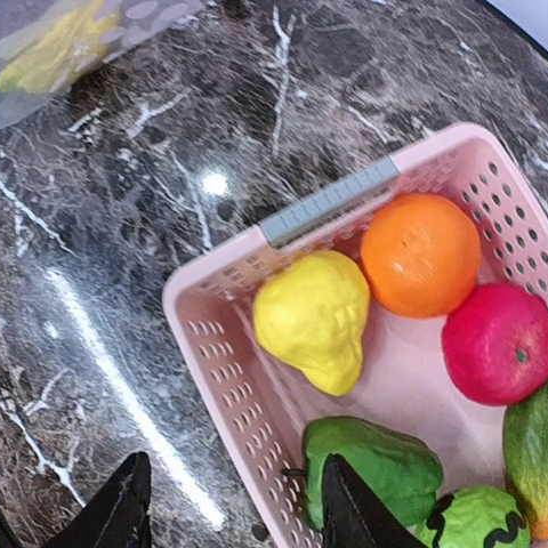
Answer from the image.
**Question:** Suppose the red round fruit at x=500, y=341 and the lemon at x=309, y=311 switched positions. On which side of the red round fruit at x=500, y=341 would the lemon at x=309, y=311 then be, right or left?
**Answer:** right

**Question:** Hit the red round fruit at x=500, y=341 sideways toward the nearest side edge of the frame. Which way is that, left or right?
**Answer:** right

